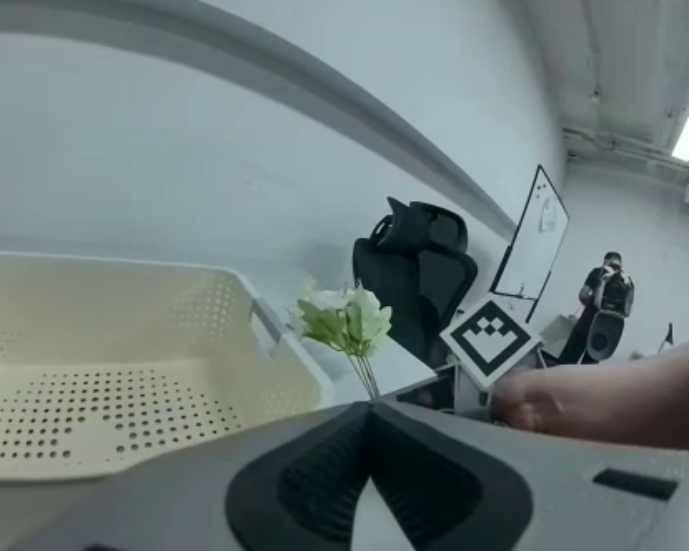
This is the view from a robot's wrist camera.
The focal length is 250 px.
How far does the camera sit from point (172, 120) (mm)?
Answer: 681 mm
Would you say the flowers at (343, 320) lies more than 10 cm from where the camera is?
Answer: yes
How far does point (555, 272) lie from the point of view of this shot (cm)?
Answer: 300.7 cm
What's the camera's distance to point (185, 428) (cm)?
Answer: 22.9 cm
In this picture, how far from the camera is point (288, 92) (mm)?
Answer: 855 mm
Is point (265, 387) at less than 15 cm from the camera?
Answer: no
